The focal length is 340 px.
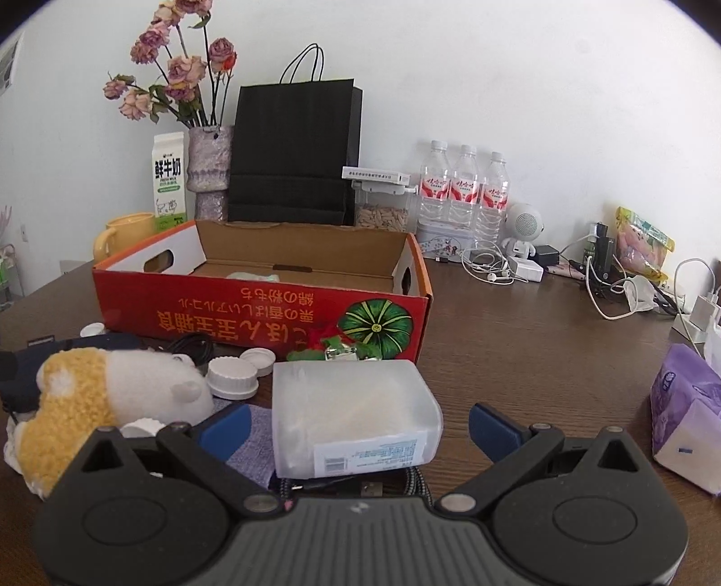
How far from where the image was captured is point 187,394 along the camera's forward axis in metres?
0.16

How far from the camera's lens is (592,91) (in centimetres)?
47.4

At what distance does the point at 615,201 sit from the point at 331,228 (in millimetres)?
669

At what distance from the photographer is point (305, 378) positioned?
0.565 feet

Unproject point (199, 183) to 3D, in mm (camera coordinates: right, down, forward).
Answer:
(-345, -304, 609)

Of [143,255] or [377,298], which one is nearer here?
[377,298]

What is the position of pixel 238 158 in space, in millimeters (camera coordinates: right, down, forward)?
(-252, -342, 592)

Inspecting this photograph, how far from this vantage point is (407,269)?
1.255 ft

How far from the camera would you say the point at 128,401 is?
149 millimetres

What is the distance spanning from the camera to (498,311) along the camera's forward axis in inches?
16.36

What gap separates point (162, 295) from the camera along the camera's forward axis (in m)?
0.26

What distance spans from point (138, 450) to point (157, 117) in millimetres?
748

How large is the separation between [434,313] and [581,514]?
35.2 centimetres

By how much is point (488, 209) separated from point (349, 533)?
2.222 feet

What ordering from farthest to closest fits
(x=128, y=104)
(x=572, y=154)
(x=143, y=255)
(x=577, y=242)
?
1. (x=577, y=242)
2. (x=572, y=154)
3. (x=128, y=104)
4. (x=143, y=255)

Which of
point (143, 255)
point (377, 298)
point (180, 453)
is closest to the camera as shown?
point (180, 453)

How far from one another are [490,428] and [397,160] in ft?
2.17

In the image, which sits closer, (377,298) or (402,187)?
(377,298)

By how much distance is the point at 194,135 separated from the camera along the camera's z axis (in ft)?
1.84

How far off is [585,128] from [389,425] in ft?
2.55

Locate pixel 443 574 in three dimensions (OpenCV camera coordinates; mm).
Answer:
(12, 37, 38)

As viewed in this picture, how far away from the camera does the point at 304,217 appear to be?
0.62 meters

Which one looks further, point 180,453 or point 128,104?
point 128,104
